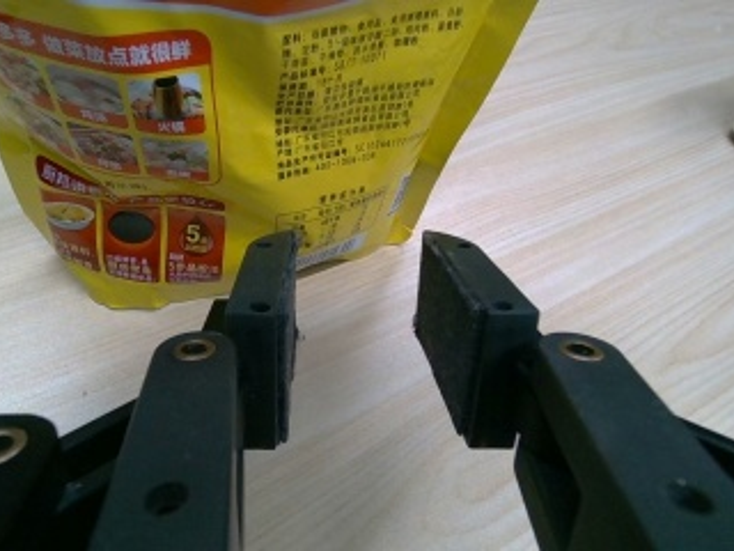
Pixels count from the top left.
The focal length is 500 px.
How far is the top-cropped pouch at <186, 138> from where the picture was taken in m? Leave out the unit.
Answer:
0.107
depth of pixel <558, 104> relative to pixel <567, 379>, how much more
Answer in m. Leave out the unit.
Answer:
0.226
From the camera, how far is pixel <297, 173> in m? Leave out the unit.
Answer:
0.127
How far into the scene is pixel <613, 354>, counting from the camera in m? Leave out the unit.
Answer:
0.077
Which object, pixel <21, 115> or pixel <340, 529>, has more distance to the camera?
Answer:
pixel <340, 529>
How far into the scene is pixel <686, 115>, counting from the camera in m? Leave out the unit.
Answer:
0.322
